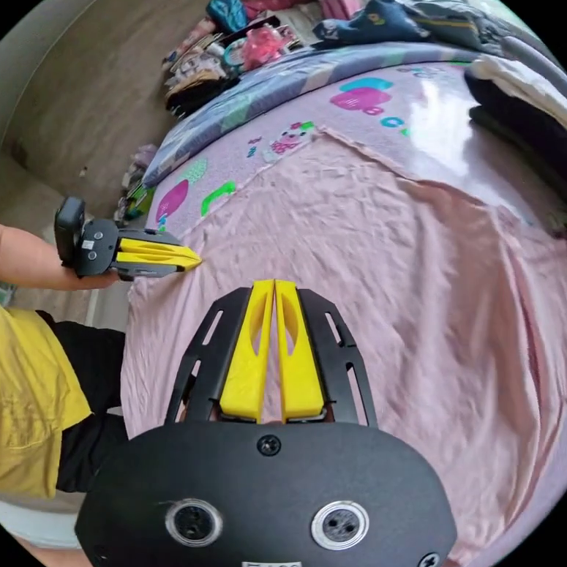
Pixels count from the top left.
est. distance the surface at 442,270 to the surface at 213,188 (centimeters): 42
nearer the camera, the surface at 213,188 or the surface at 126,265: surface at 126,265
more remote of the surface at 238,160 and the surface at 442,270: surface at 238,160
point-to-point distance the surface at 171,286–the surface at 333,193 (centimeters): 29
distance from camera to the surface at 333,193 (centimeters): 26
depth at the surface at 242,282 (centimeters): 25
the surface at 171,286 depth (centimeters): 31
